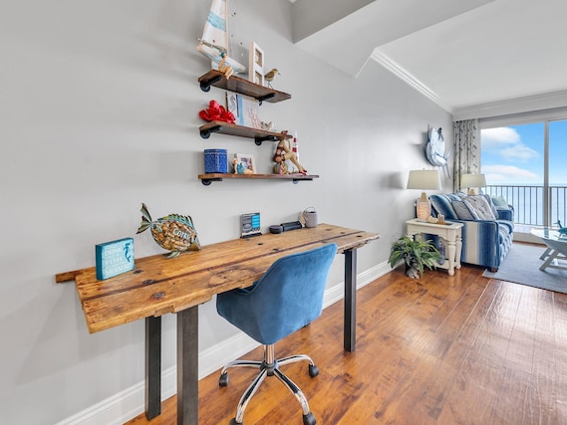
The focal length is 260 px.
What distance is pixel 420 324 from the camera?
2.06 m

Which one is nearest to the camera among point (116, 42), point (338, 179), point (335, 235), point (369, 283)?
point (116, 42)

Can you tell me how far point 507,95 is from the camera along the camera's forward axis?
14.2ft

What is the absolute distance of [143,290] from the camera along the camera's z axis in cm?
90

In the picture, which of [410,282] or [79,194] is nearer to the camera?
[79,194]

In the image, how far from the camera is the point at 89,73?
112cm

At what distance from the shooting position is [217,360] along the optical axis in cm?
161

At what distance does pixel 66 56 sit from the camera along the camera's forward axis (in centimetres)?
107

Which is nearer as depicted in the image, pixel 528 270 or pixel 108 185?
pixel 108 185

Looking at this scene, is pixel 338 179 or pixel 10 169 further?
pixel 338 179

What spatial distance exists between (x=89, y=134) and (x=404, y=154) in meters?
3.37

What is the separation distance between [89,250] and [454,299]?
115 inches

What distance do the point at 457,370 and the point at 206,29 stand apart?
2.40m

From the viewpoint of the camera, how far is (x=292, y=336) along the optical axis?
1922mm

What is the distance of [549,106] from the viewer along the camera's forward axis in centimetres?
429

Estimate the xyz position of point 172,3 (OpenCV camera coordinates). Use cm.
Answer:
(-58, -109, 136)

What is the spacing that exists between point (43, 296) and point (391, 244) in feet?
10.5

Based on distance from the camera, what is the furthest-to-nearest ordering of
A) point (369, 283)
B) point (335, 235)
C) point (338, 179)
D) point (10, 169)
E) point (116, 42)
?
point (369, 283), point (338, 179), point (335, 235), point (116, 42), point (10, 169)

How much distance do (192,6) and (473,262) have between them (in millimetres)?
3880

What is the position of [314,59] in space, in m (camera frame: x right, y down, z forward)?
(0.26, -1.29, 2.19)

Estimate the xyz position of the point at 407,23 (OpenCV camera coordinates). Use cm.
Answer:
(84, -129, 178)

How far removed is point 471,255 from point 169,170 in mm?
3643

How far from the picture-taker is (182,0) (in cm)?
139
